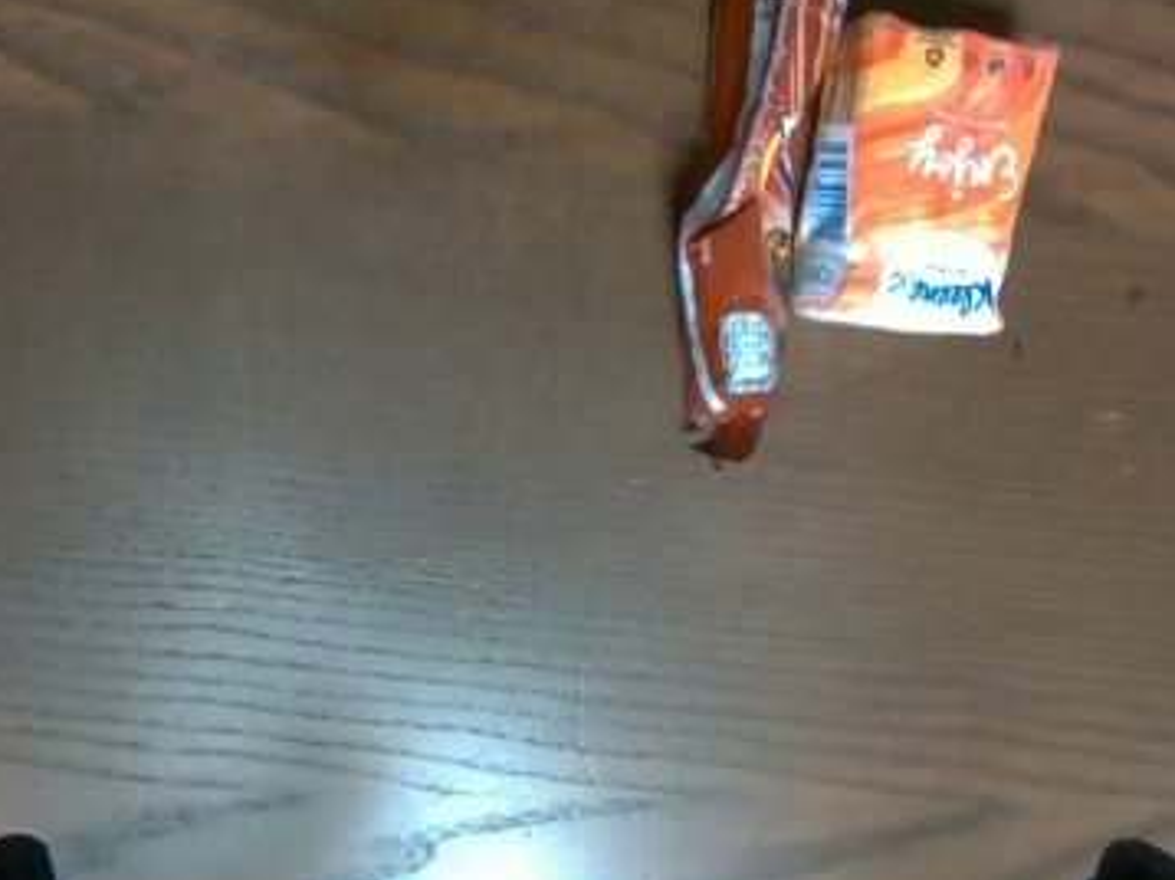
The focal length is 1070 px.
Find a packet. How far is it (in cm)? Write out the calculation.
Pixel: (933, 103)
Endpoints: (890, 328), (948, 32)
Span in pixels = √((948 − 890)² + (328 − 32)²) = 302 px
Actual span ≈ 7.1 cm
Depth = focal length × actual span ÷ span in pixels = 1070 × 7.1 ÷ 302 = 25.2 cm
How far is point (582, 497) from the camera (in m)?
0.300
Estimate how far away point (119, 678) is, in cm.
29.4
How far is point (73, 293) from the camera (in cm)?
27.0
